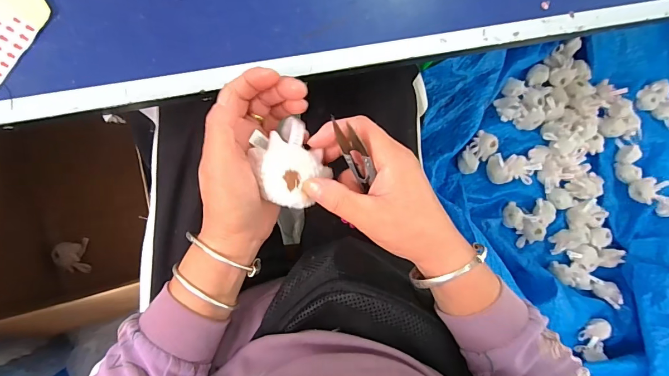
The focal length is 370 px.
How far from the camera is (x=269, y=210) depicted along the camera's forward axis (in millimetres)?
307

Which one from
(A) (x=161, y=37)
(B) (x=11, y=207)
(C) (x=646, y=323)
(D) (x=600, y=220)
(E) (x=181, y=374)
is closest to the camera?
(E) (x=181, y=374)

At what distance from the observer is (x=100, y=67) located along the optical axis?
0.299 meters

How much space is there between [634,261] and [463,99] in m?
0.546

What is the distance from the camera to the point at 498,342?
32.3 centimetres

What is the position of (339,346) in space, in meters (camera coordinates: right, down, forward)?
(0.003, 0.138, 0.320)

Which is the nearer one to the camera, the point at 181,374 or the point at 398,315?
the point at 181,374

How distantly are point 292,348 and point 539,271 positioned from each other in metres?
0.738

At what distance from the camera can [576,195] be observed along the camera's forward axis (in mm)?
983

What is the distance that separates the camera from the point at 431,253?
0.963ft

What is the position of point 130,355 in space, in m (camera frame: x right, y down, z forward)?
(-0.162, 0.133, 0.274)

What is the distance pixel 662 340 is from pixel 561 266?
23.6 cm

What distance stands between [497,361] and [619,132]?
973 mm

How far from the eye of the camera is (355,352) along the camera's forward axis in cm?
32.0

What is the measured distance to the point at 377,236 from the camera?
0.288 m

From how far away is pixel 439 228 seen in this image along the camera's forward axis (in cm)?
29.5

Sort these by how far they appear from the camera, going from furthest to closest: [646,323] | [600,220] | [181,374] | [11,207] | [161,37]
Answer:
[600,220] > [646,323] > [11,207] > [161,37] > [181,374]

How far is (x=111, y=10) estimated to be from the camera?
304mm

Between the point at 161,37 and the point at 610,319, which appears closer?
the point at 161,37

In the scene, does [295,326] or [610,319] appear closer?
[295,326]

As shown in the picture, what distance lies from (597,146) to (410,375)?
975 mm

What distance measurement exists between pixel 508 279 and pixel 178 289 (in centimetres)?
72.9

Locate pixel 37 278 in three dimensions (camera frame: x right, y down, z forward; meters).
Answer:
(-0.588, 0.179, 0.671)
